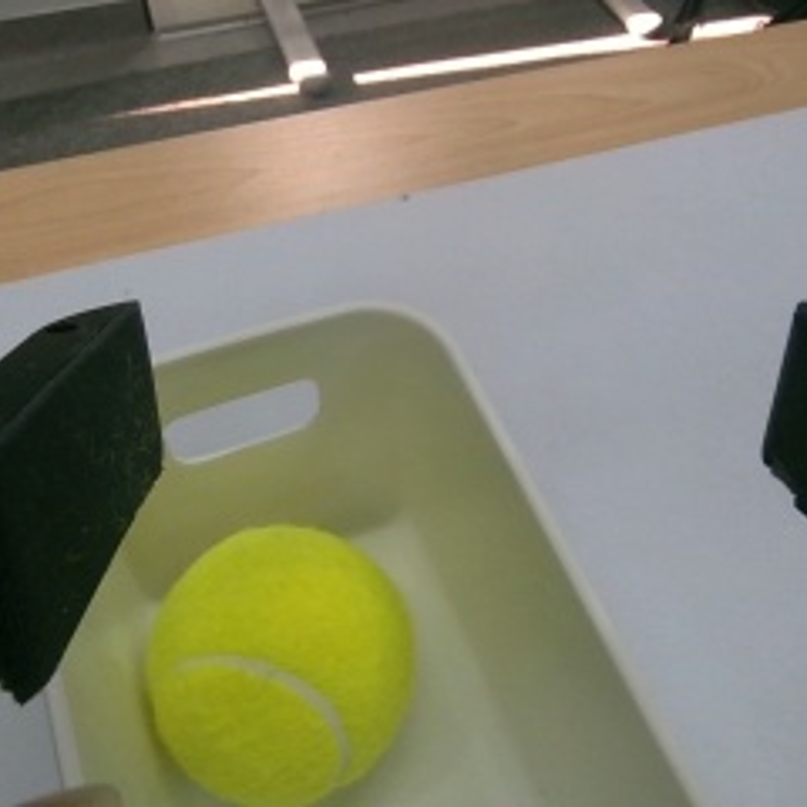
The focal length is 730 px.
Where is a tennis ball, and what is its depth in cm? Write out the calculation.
Pixel: (277, 660)
Endpoints: (142, 665), (411, 665)
Size in the image = 411 − 142 = 269 px
Actual size ≈ 6.2 cm
Depth = focal length × actual size / size in the image = 730 × 6.2 / 269 = 16.8 cm
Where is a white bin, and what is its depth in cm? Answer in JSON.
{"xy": [546, 556], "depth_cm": 14.9}
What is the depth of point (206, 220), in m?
0.351
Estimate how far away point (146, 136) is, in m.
1.381
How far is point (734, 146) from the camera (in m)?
0.370
